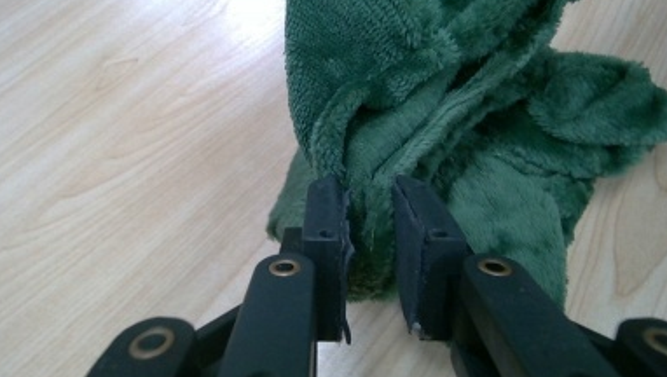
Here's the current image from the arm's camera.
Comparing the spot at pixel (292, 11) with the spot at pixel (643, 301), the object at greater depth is the spot at pixel (643, 301).
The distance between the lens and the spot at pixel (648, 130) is 14.5 centimeters.
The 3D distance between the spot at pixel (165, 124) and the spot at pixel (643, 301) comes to 23.8 centimeters.
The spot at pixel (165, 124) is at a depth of 21.1 centimeters.
